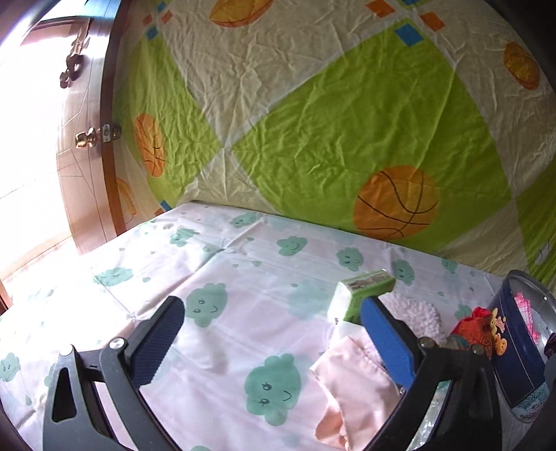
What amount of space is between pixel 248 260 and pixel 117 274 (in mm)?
195

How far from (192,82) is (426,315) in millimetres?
513

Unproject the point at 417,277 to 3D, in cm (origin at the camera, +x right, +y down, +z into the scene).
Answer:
(23.2, 6.3, 27.7)

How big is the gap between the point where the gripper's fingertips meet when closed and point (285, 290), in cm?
12.3

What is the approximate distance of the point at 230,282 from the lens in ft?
0.83

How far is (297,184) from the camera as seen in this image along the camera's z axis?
0.35m

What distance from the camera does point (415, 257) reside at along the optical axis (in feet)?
1.05

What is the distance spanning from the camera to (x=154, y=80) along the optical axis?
34.3 cm

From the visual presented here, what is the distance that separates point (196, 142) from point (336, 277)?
1.196ft

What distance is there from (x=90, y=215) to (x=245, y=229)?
2.303 feet

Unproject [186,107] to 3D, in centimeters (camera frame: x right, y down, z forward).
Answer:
(-17.7, -26.8, 35.4)

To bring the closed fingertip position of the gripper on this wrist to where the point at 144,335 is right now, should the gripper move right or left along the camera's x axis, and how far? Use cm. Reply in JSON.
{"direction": "left", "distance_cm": 5.2}

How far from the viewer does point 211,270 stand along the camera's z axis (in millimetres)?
270

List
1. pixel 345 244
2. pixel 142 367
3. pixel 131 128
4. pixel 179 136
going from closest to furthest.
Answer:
pixel 142 367, pixel 345 244, pixel 179 136, pixel 131 128

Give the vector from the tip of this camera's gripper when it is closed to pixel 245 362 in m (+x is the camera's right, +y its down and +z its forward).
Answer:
(-0.023, 0.074, 0.030)

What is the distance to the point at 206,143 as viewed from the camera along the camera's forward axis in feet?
1.24

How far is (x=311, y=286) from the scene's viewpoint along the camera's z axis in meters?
0.26

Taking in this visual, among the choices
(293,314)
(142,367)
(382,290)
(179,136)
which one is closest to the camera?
(142,367)

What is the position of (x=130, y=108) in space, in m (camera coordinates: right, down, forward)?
(-0.386, -0.352, 0.402)

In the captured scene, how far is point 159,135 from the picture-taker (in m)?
0.41

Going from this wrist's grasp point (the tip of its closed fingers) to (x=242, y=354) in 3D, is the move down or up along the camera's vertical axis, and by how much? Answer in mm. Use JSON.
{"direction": "down", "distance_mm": 70}

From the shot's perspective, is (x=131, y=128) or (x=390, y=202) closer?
(x=390, y=202)

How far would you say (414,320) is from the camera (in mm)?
131

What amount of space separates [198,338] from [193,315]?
0.101 feet

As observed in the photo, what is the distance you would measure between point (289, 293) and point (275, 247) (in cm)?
10.5

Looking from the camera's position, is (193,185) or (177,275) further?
(193,185)

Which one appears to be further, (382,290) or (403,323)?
(382,290)
